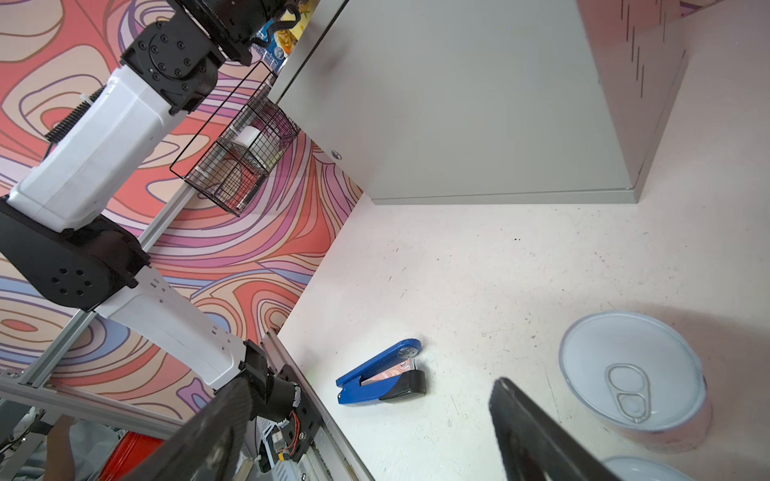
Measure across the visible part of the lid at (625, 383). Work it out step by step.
Physical size ≈ 7.1 cm
Edges: (608, 418), (658, 321)
Size in the image = √((658 − 608)² + (418 − 321)²) = 109 px
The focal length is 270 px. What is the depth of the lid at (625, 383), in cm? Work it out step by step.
Distance from the camera = focal length × physical size / size in the image = 270 × 7.1 / 109 = 17.6 cm
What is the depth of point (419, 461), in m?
0.302
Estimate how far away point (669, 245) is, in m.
0.253
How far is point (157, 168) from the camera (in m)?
0.630
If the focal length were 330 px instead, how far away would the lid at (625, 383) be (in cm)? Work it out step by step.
Distance from the camera = focal length × physical size / size in the image = 330 × 7.1 / 109 = 21.5 cm
